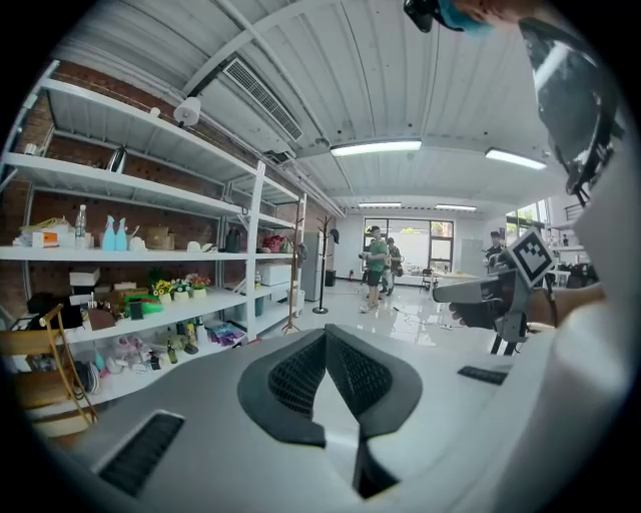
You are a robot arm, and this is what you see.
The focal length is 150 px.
Input: Is it pixel (375, 320) or pixel (408, 221) that's closer to the camera? Return JSON.
Output: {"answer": "pixel (375, 320)"}
Input: need distance pixel (340, 216) to pixel (452, 170)
[feet] Return JSON.
Output: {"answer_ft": 12.5}
Input: So how far away from us is pixel (452, 170) in this picture (feet)? Return JSON.
Output: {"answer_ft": 7.4}
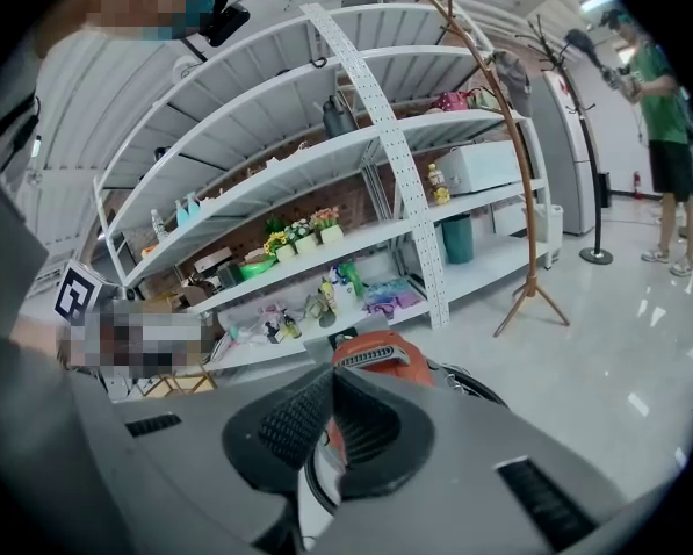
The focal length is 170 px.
Input: Is it pixel (258, 347) or pixel (461, 150) that's closer to the camera? Return JSON.
Output: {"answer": "pixel (461, 150)"}
Input: need distance pixel (461, 150) to pixel (413, 315)
[feet] Return JSON.
Output: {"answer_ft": 2.9}
Input: So how far away from us is pixel (289, 135) in this picture (feet)? Return JSON.
Output: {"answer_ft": 3.4}
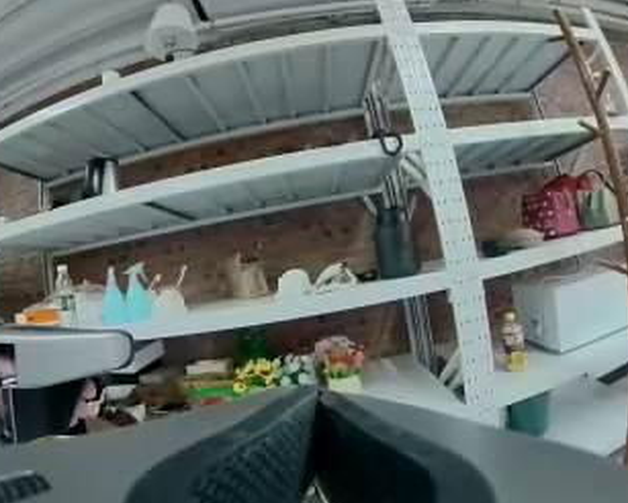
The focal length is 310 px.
Input: Is it pixel (428, 193) or pixel (162, 283) that's closer to the camera? Return JSON.
Output: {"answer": "pixel (428, 193)"}
Input: need distance pixel (428, 193) to pixel (58, 262)
[feet] Return JSON.
Output: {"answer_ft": 6.5}
Input: So how far away from us is pixel (281, 170) in this picture (feet)? Return JSON.
Output: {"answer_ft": 2.8}
